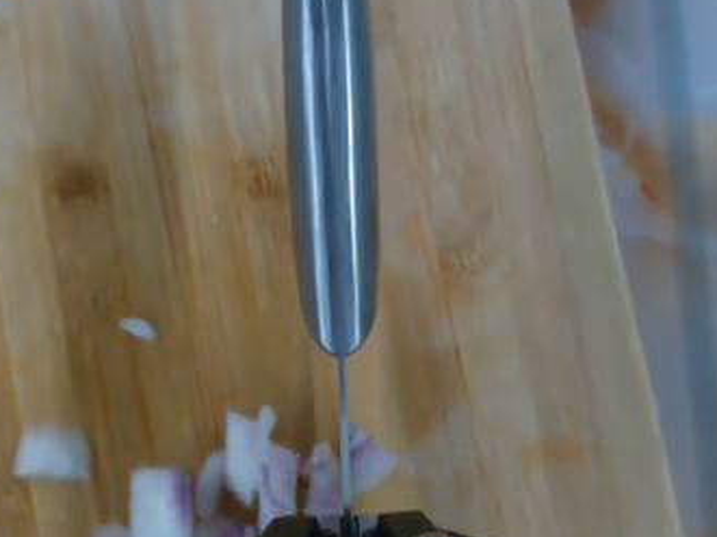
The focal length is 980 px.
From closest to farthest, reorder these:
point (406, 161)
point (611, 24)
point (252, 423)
point (252, 423)
point (406, 161)
point (611, 24)

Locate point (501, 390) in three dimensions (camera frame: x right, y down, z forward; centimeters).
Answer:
(4.6, 3.9, 31.1)

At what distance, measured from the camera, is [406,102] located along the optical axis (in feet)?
1.047

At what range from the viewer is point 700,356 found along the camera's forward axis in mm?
329

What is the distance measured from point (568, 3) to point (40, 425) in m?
0.226

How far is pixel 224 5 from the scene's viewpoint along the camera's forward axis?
1.060 ft

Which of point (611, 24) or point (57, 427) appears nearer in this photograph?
point (57, 427)

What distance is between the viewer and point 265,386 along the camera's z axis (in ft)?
1.022

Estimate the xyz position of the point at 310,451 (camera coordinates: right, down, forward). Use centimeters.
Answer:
(-1.5, 5.8, 31.0)

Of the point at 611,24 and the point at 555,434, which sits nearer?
the point at 555,434

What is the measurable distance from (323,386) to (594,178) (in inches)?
4.34

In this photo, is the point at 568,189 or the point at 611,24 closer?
the point at 568,189

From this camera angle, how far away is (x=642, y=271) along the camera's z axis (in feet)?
1.086

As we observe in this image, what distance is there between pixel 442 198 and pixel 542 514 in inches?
4.14

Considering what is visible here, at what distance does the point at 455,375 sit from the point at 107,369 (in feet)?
0.366

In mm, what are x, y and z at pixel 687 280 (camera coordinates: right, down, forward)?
(111, 4, 331)

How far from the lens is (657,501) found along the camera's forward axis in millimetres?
309

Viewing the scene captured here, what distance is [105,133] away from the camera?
320mm

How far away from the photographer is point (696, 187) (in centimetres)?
33.3

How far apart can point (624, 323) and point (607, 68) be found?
9.0 centimetres

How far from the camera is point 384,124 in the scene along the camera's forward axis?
1.045 feet

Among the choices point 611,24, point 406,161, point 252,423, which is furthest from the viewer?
point 611,24

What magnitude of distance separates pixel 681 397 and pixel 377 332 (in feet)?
0.345
